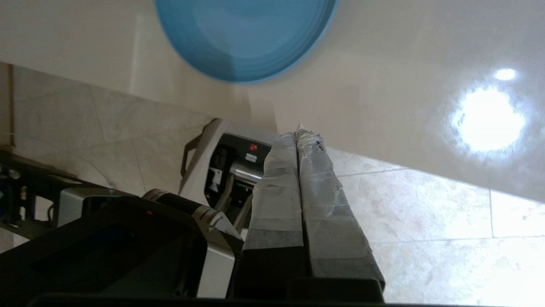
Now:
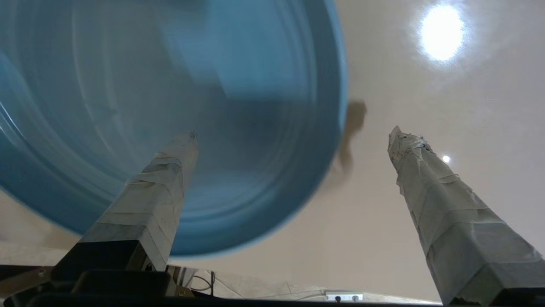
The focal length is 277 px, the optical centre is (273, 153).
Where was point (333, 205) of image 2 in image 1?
[339, 57]
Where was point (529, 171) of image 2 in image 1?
[454, 33]
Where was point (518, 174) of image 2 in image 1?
[448, 35]
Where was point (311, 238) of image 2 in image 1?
[323, 82]
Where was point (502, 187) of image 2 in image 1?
[440, 45]
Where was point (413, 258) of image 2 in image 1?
[389, 100]
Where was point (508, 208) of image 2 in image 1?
[446, 62]
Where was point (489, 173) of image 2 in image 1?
[431, 36]
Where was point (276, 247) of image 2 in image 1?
[301, 90]
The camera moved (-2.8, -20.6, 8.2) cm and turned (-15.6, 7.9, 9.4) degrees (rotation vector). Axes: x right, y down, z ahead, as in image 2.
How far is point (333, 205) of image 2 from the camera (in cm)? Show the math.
Match in image 1: (339, 57)
Lens distortion: small
Corrected for the turn = (339, 57) rotated by (15.6, -7.9, -9.4) degrees = (281, -44)
Disparity in y = -44 - 205 = -249 px
Pixels from centre = -44 - 153 = -197 px
Depth = (focal length * move down - pixels from centre * move ahead) / disparity = (277 * (-20.6) - (-197) * 8.2) / (-249) = (-5706.2 - (-1615.4)) / (-249) = -4090.8 / (-249) = 16.4 cm
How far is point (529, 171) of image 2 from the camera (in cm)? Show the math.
Match in image 1: (454, 33)
Lens distortion: small
Corrected for the turn = (454, 33) rotated by (15.6, -7.9, -9.4) degrees = (401, -86)
Disparity in y = -86 - 171 = -257 px
Pixels from centre = -86 - 153 = -239 px
Depth = (focal length * move down - pixels from centre * move ahead) / disparity = (277 * (-20.6) - (-239) * 8.2) / (-257) = (-5706.2 - (-1959.8)) / (-257) = -3746.4 / (-257) = 14.6 cm
